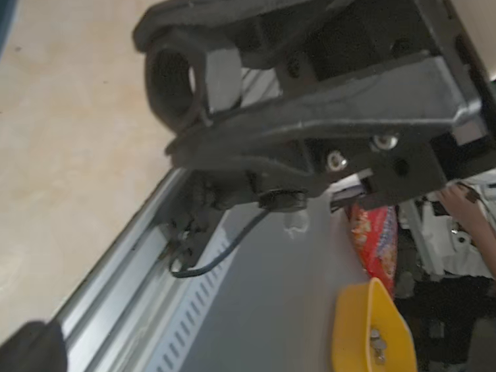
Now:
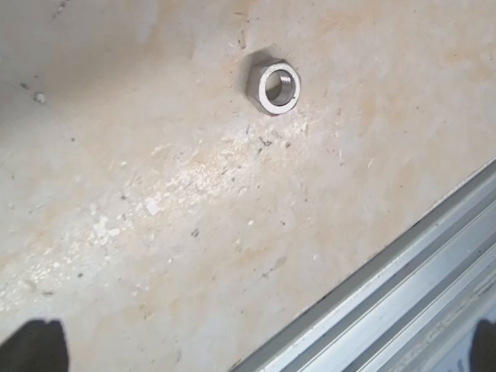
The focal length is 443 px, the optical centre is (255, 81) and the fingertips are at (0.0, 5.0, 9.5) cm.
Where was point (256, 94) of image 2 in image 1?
out of view
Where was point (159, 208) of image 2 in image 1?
out of view
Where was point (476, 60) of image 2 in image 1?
[49, 188]
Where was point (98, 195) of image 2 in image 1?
out of view
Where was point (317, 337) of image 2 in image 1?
out of view
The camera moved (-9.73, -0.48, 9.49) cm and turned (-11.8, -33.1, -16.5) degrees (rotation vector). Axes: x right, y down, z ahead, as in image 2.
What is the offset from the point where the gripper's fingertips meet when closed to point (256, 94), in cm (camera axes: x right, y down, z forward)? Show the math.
Match in image 1: out of view, so can't triangulate
Depth by eye ≈ 20.7 cm
Right of the camera = (x - centre x) * depth / focal length = (256 - 255) * 20.7 / 443 = 0.0 cm
Down from the camera = (y - centre y) * depth / focal length = (94 - 81) * 20.7 / 443 = 0.6 cm
Offset = (right, down, depth) - fingertips = (0.0, 0.6, 20.7) - (0.0, 5.0, 9.5) = (0.0, -4.4, 11.2) cm
Between the fingers? no
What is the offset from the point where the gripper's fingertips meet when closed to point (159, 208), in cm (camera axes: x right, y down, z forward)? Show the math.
Match in image 1: out of view, so can't triangulate
Depth by eye ≈ 20.2 cm
Right of the camera ≈ -4.4 cm
Down from the camera ≈ 5.4 cm
Offset = (right, down, depth) - fingertips = (-4.4, 5.4, 20.2) - (0.0, 5.0, 9.5) = (-4.4, 0.4, 10.7) cm
Between the fingers? no
